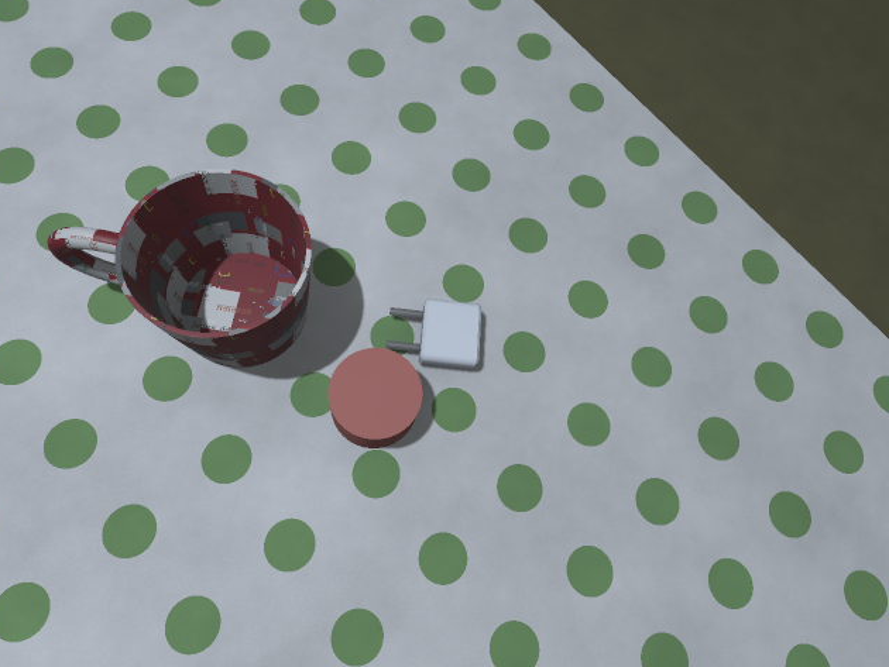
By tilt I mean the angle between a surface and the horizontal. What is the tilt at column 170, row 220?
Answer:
about 84 degrees
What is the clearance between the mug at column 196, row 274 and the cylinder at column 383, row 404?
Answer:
about 0.029 m
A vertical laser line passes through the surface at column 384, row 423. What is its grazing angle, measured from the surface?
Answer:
about 90 degrees
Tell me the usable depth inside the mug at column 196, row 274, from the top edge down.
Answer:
about 0.066 m
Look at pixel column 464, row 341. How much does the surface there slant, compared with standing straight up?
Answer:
about 90 degrees
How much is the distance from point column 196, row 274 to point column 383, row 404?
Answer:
about 0.129 m
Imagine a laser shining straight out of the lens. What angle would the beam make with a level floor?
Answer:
about 69 degrees
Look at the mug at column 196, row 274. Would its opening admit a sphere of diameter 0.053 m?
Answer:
yes
